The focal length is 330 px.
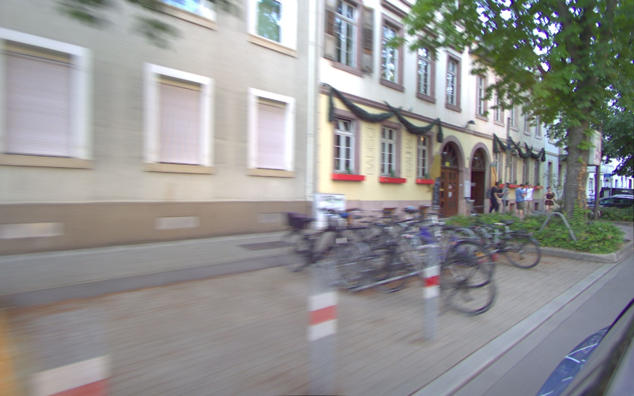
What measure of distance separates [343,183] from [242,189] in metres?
3.81

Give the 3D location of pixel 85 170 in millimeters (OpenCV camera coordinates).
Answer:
(-4495, -459, 6472)

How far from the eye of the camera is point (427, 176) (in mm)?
13979

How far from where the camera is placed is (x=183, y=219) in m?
7.70

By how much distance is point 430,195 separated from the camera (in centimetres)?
1455

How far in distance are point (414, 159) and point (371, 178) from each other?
114 inches

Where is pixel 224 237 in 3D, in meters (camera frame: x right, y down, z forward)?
(-2.15, 1.01, 7.98)

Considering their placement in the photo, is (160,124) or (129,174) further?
(160,124)

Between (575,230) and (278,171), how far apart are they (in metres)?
7.73

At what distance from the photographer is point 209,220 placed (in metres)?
8.04

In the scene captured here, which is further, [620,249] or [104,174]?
[620,249]

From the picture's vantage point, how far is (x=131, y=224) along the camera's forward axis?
6.99 meters

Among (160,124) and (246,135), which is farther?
(246,135)

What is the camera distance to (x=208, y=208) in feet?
26.4

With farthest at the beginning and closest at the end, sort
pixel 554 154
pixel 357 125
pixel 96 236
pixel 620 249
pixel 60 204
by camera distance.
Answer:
pixel 554 154, pixel 357 125, pixel 620 249, pixel 96 236, pixel 60 204

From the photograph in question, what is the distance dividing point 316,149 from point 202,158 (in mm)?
3596

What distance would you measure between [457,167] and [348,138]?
7.53 m

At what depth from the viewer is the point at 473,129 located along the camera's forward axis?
17035mm

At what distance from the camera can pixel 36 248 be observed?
19.6ft

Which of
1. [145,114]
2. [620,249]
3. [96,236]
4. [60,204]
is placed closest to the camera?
[60,204]

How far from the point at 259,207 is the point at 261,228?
570 mm

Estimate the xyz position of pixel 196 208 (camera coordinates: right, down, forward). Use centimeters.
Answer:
(-278, 33, 785)

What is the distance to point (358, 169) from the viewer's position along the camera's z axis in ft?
38.0
